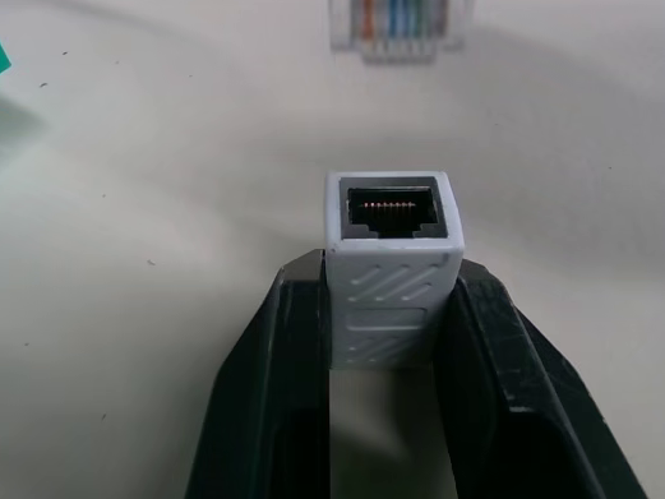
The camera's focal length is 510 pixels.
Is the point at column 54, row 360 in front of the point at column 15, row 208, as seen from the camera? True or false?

True.

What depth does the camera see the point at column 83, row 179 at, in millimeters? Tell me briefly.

Roughly 121 millimetres from the viewpoint.

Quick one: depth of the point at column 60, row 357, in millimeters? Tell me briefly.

93 millimetres.

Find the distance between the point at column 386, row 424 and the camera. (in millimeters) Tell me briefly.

It's roughly 84 millimetres from the lens.

